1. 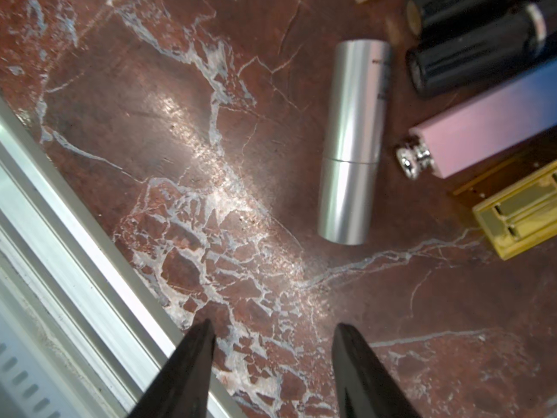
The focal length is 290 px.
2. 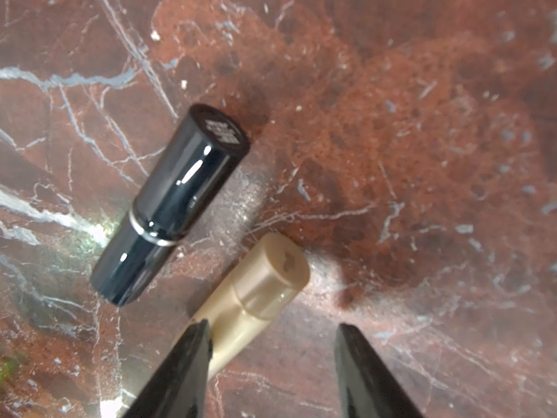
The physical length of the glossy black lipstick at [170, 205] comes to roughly 7.4cm.
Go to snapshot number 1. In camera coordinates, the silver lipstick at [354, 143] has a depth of 11.4cm.
